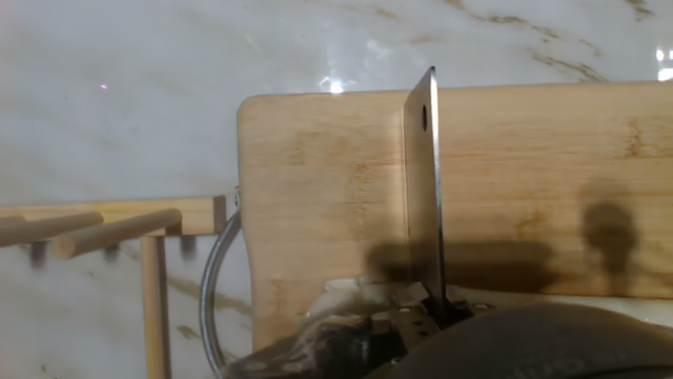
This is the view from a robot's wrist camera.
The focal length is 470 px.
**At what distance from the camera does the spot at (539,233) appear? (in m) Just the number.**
0.248

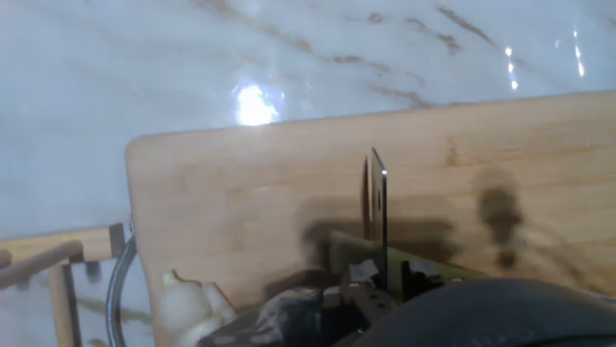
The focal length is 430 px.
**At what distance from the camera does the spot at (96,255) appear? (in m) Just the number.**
0.268

